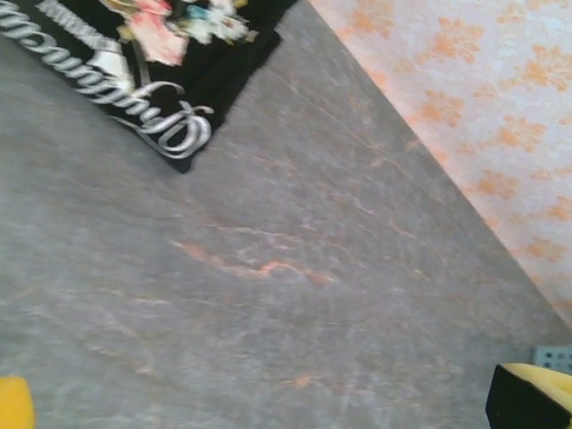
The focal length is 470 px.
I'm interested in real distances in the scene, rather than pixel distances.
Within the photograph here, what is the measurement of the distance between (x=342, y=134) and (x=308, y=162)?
0.210 feet

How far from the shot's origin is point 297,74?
0.49 metres

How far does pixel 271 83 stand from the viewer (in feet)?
1.53

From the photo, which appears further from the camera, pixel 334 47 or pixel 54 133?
pixel 334 47

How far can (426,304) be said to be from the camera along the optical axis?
570 mm

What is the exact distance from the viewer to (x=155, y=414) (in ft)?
1.14

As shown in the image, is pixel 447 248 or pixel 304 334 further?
pixel 447 248

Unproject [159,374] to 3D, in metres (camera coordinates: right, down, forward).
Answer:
(-0.099, 0.125, 0.354)

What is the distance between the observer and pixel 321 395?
0.45 m

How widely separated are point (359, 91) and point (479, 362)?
385mm

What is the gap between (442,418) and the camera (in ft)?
1.84

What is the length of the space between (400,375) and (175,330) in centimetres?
28.2

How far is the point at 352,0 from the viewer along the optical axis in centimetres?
51.2

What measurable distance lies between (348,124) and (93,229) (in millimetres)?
306

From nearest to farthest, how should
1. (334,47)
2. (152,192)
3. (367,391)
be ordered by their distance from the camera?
(152,192) → (367,391) → (334,47)

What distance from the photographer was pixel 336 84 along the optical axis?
0.52 metres

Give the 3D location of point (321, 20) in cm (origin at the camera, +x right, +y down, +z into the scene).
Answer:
(3.9, -21.7, 52.3)

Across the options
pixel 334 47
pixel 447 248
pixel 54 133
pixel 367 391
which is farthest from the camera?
pixel 447 248

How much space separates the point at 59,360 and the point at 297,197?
0.26 metres

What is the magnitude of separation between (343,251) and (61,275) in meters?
0.28

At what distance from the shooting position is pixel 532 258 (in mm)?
718

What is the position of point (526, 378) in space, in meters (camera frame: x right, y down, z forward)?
(0.043, 0.029, 0.085)

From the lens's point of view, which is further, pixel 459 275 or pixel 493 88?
pixel 459 275
